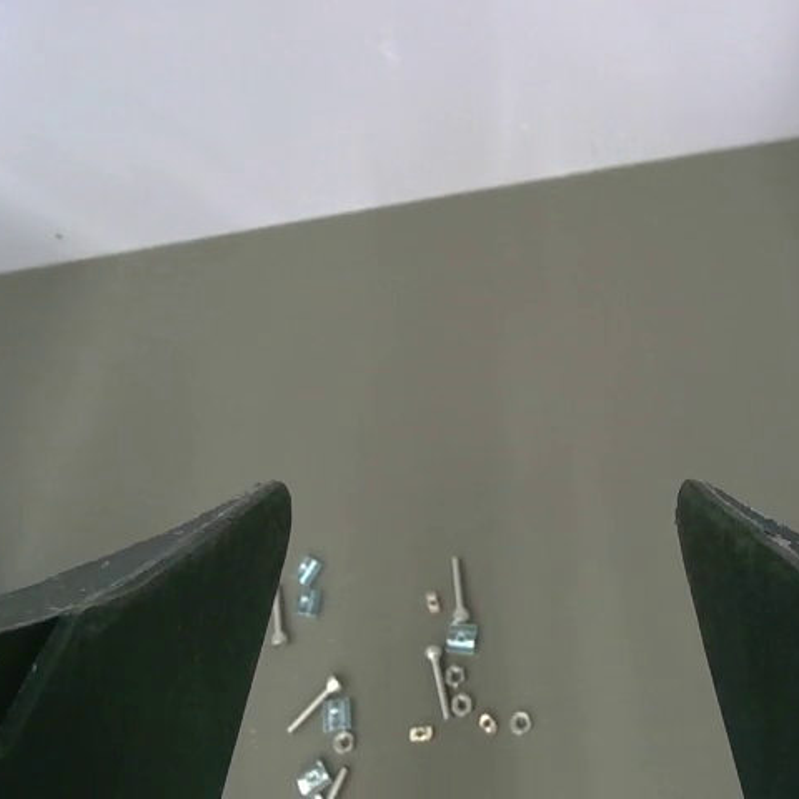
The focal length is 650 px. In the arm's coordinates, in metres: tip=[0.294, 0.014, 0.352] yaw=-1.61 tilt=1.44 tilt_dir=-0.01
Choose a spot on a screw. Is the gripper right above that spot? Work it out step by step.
Screw: pixel (433, 653)
Spot straight below the gripper: (584, 703)
Gap right in the image ≈ -0.103 m
Gap up in the image ≈ 0.034 m
Image right, in the arm's axes = (cos(yaw), sin(yaw)) = (cos(-1.61), sin(-1.61)) = (-0.039, -0.999)
Image up, in the arm's axes = (-sin(yaw), cos(yaw)) = (0.999, -0.039)
Move = gap right × image right + gap up × image up = -0.103 × (-0.039, -0.999) + 0.034 × (0.999, -0.039) = (0.038, 0.102) m
New position = tip + move = (0.294, 0.014) + (0.038, 0.102) = (0.332, 0.116) m
Length of the move = √(0.038² + 0.102²) = 0.109 m
Lined up (within 0.02 m)? 0.109 ≥ 0.02, so no
